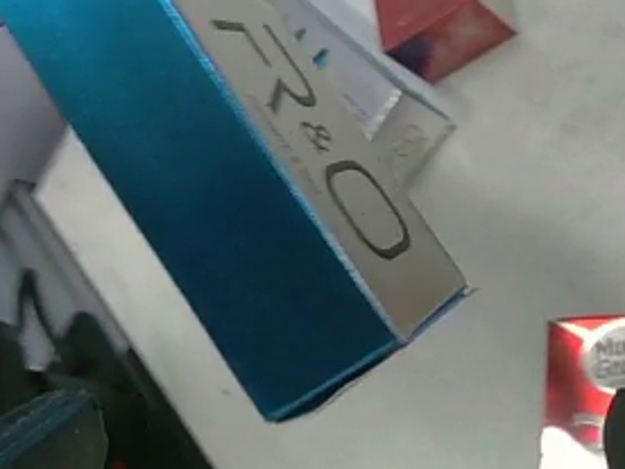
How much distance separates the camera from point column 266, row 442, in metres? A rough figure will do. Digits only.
0.49
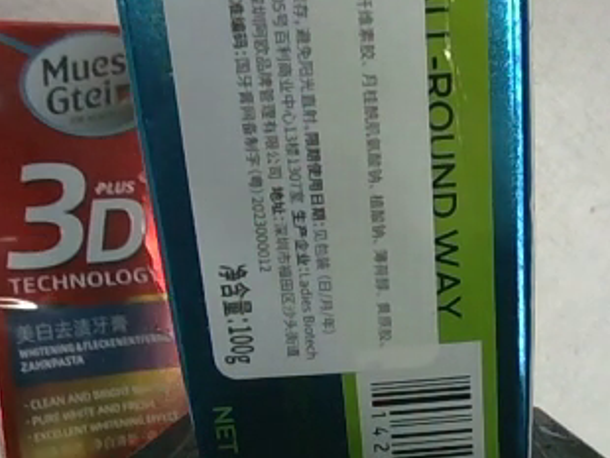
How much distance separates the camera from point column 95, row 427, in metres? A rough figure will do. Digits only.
0.21
